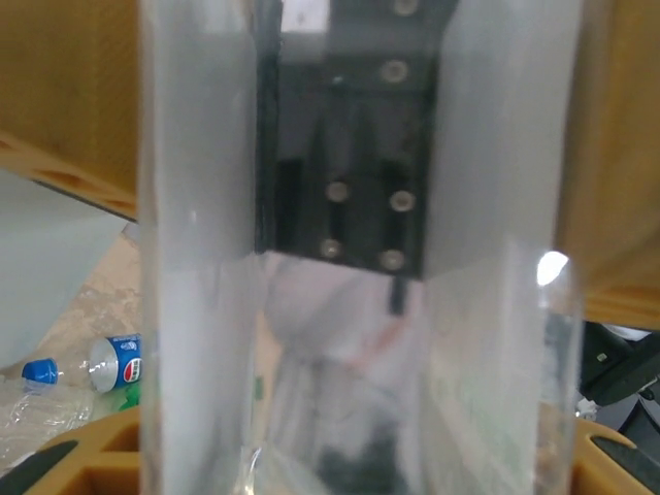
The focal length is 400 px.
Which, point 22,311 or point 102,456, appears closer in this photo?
point 102,456

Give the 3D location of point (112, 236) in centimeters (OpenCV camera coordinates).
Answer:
(-17.9, -0.7, 33.7)

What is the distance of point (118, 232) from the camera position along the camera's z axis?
336mm

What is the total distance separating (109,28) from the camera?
5.3 centimetres

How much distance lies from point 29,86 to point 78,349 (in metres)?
0.51

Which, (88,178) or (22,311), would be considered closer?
(88,178)

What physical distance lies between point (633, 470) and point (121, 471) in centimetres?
7.0

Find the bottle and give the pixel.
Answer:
[206,309]

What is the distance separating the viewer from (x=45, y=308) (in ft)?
1.17

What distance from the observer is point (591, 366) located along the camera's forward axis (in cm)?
36.5

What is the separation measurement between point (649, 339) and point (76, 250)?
0.48 m

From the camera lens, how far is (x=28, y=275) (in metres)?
0.30

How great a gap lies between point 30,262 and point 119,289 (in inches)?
11.46

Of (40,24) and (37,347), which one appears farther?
(37,347)

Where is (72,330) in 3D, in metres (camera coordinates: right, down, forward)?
(-0.303, 0.103, 0.477)

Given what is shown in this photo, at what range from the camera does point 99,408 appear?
42.4 cm

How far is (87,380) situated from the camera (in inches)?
16.03

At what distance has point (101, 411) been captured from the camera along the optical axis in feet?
1.39
